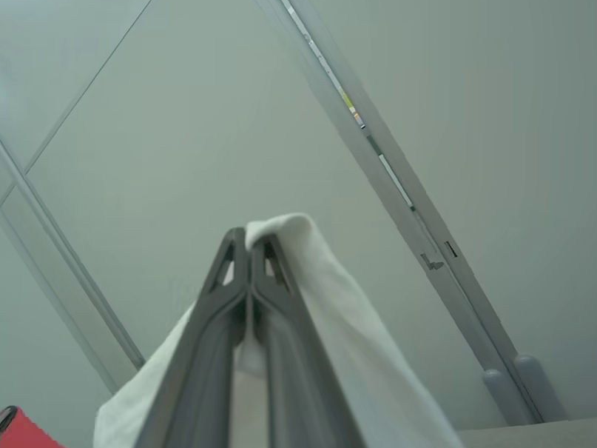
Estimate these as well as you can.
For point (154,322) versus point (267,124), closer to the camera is point (267,124).
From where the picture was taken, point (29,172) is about 40 inches away.
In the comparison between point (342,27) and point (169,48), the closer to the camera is point (342,27).
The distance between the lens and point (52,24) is 32 inches.
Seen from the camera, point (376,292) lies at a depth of 30 inches.
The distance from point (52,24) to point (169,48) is 15 inches.
